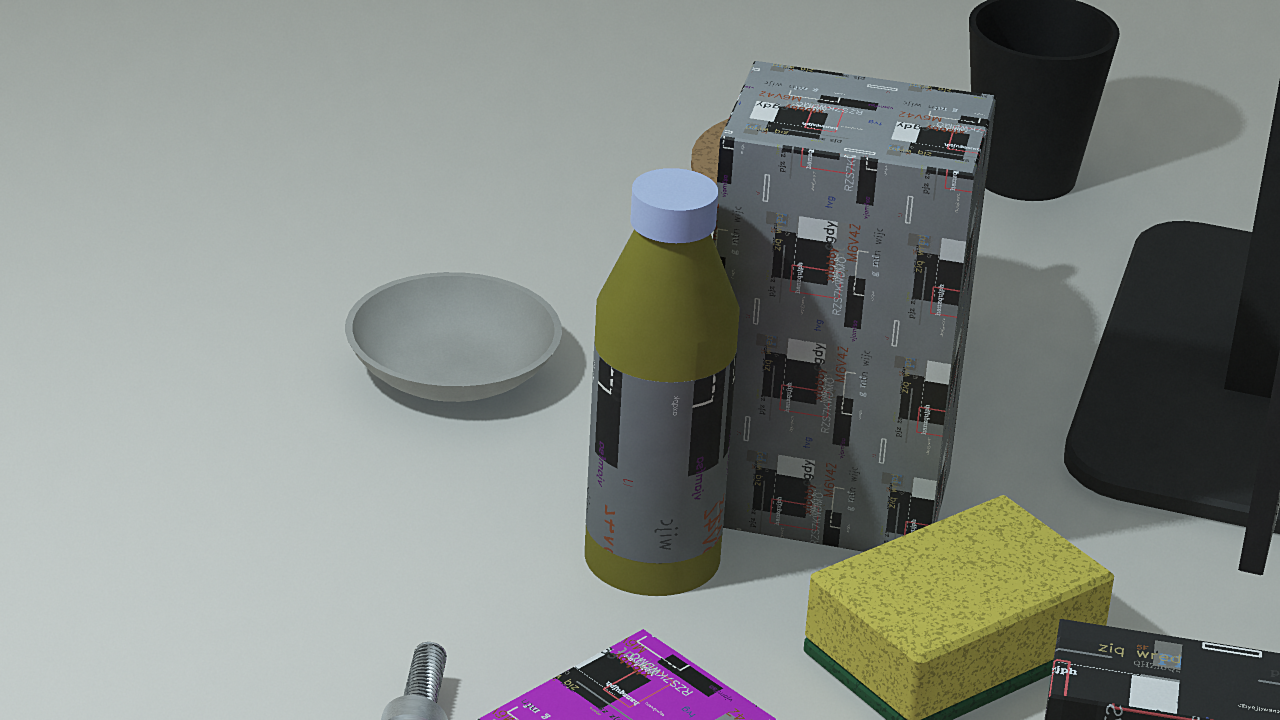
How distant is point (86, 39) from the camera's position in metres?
1.48

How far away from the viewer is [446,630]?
1095 millimetres

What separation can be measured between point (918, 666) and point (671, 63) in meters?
0.52

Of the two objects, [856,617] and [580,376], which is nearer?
[856,617]

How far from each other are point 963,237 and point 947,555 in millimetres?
115

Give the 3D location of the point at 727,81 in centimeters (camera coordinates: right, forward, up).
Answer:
(4.2, 147.3, 13.5)

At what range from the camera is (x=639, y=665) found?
40.51 inches

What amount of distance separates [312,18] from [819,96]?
0.47 m

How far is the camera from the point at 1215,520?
46.32 inches

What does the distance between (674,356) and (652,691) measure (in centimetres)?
12.1

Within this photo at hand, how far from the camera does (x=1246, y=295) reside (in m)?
1.22

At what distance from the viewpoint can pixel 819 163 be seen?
41.97 inches

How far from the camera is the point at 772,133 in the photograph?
3.521 ft

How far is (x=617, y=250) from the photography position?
1.33m

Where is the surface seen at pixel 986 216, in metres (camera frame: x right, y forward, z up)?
(0.156, 1.372, 0.065)

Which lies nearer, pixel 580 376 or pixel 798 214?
pixel 798 214
